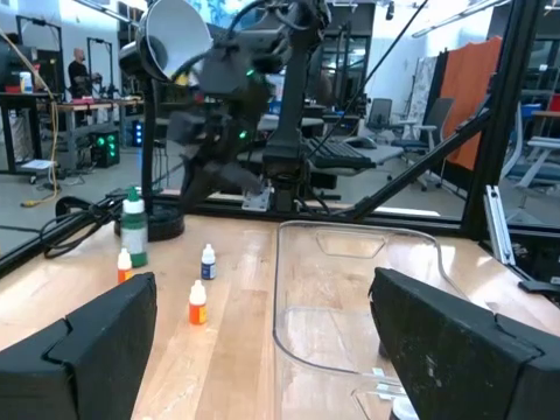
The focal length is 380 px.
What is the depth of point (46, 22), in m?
4.61
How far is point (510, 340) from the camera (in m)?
0.06
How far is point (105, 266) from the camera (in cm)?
54.9
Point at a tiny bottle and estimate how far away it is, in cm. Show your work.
Pixel: (197, 296)
Endpoints: (198, 280), (198, 324)
Apparent size = 324 - 280 = 44 px
Physical size ≈ 4.9 cm
Depth = focal length × physical size / apparent size = 380 × 4.9 / 44 = 42.3 cm
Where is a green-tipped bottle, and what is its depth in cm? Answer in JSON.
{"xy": [133, 204], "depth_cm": 52.0}
